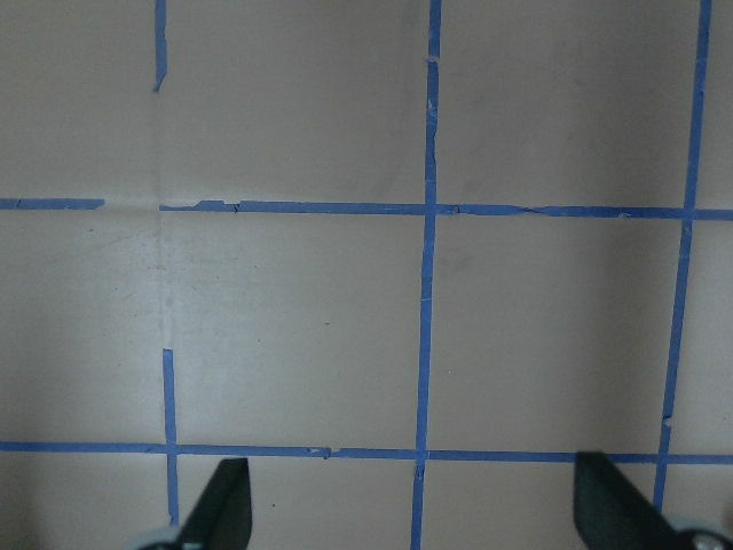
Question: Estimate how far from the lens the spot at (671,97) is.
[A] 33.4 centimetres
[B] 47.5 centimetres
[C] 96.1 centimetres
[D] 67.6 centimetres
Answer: B

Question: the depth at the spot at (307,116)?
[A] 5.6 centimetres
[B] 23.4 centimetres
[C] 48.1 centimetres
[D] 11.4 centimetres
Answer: C

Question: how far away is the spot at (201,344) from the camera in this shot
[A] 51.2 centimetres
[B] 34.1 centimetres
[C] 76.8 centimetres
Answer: A

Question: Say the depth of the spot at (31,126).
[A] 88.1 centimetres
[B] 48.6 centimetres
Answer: B

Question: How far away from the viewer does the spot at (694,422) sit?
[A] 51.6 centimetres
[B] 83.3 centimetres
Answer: A

